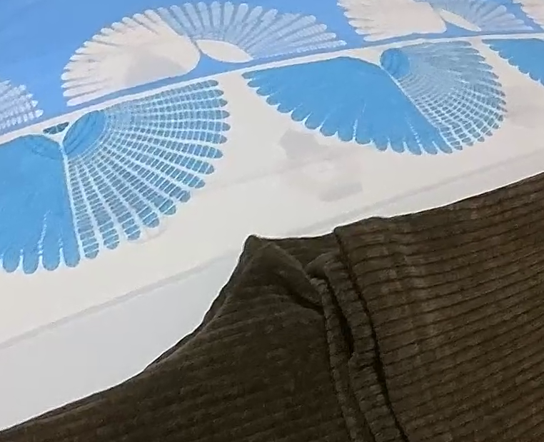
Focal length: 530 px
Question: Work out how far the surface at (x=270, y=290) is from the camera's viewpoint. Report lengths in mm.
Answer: ~289 mm

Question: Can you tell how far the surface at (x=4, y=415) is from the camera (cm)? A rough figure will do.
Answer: ~27 cm

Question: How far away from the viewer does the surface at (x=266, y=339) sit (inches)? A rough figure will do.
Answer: ~11 in

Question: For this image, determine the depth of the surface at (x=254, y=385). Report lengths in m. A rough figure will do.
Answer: ~0.25 m

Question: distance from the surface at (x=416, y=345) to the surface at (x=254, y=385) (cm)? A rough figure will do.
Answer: ~9 cm

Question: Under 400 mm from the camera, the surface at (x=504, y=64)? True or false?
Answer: false

